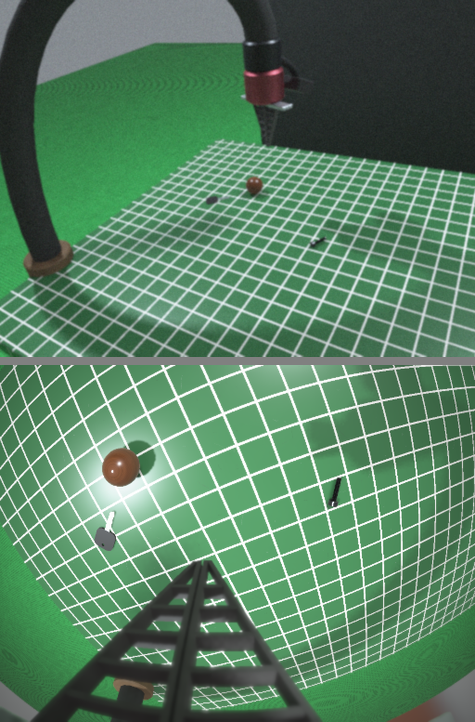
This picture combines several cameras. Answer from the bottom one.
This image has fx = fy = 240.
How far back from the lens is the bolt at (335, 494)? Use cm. 25.1 centimeters
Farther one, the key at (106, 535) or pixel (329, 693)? pixel (329, 693)
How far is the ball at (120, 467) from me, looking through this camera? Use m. 0.200 meters
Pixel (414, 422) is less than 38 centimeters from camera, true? yes
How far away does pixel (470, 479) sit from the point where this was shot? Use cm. 24.5 centimeters
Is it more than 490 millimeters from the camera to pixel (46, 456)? no
